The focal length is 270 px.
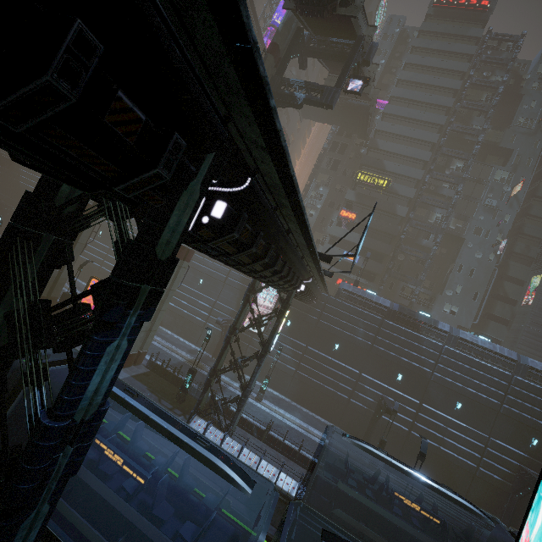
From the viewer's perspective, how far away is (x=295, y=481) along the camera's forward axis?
15148 mm

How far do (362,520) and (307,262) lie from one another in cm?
1294

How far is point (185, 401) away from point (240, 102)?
67.3ft

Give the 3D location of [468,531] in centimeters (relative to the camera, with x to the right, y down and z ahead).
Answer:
(851, 1121, 1166)

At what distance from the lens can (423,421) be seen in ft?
84.8

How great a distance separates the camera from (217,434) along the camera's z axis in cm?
1642

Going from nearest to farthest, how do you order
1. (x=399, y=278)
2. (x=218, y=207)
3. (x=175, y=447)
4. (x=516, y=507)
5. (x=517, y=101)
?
(x=218, y=207), (x=175, y=447), (x=516, y=507), (x=399, y=278), (x=517, y=101)

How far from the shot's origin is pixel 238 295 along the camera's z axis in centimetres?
3253

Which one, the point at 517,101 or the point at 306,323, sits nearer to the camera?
the point at 306,323

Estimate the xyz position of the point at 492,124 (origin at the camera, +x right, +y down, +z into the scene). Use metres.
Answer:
(35.78, -23.74, 43.78)

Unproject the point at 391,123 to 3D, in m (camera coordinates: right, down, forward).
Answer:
(18.49, -22.65, 41.53)

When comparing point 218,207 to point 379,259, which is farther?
point 379,259

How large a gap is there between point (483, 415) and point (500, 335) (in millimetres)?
17788

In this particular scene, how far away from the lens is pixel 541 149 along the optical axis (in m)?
40.6

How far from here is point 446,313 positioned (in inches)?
1497

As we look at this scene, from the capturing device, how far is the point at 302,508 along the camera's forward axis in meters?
11.6

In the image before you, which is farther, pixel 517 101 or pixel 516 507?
pixel 517 101

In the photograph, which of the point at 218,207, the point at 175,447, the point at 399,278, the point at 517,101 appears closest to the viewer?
the point at 218,207

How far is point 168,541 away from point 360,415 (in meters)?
25.2

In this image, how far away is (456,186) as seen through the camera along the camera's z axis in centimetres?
4075

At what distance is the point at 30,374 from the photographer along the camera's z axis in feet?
14.3

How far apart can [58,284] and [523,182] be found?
5570cm

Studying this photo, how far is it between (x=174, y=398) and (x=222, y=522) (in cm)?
1293
